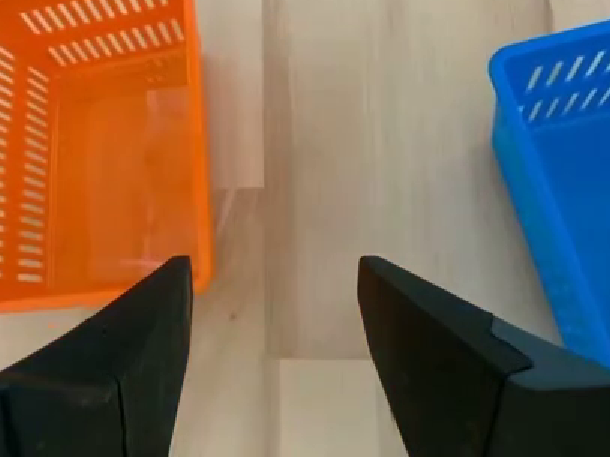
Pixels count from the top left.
Operator: Work out how far left or right the orange basket @ (81, 201) is from the claw. Report lengths in m.
Robot: 0.093 left
Operator: For the next grasp on the blue basket @ (607, 99), shift left or shift right?
Robot: right
Operator: Up-down offset from the TCP line to the blue basket @ (607, 99), per the wrist camera (m)?
Robot: 0.021 up
Operator: Ignoring left-right and up-down, how far ahead of the fingers along the gripper's axis is the blue basket @ (607, 99) (m)? Leave out the unit.
Robot: 0.103
Operator: how far away is the orange basket @ (81, 201) from the camera in this shot
Report lengths in m. Leave out the unit.
Robot: 0.257
